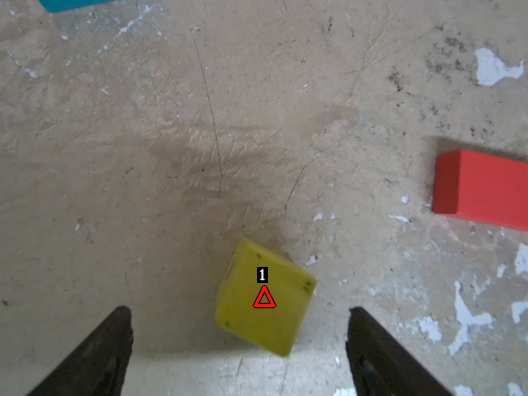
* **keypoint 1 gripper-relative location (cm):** right 1.0, up 0.6 and forward 0.7
